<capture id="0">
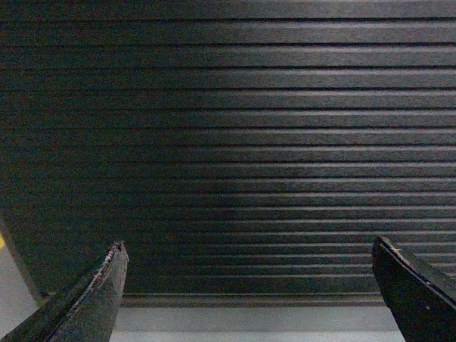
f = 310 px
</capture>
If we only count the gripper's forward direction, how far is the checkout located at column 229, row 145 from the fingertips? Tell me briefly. 27.5 centimeters ahead.
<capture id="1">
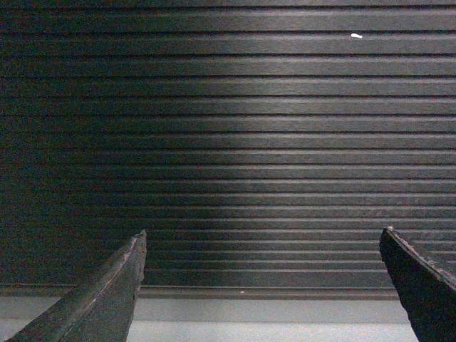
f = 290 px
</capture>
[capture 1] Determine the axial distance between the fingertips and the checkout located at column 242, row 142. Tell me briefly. Close to 26.2 centimeters.
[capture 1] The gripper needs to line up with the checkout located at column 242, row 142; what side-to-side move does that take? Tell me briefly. About 0.2 centimeters left.
